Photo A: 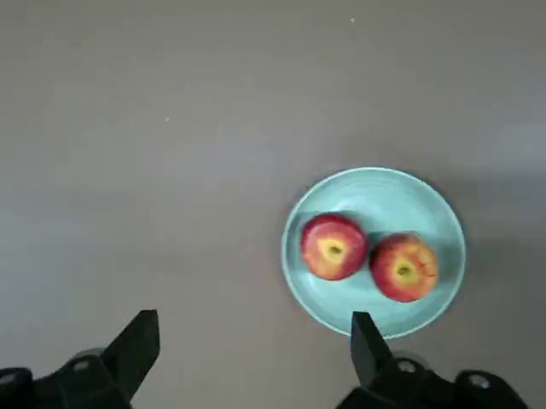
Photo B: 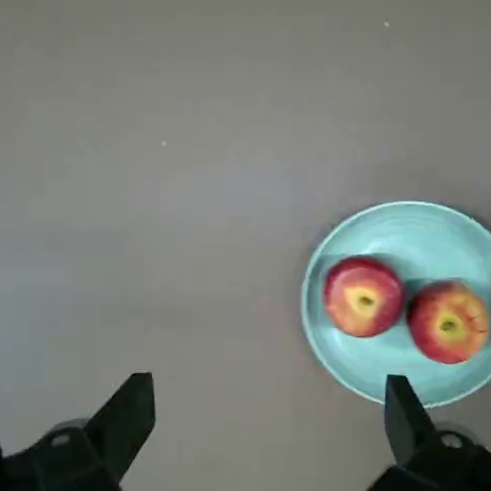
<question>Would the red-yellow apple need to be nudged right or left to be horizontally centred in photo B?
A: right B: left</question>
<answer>B</answer>
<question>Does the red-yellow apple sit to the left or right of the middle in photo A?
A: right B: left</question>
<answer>A</answer>
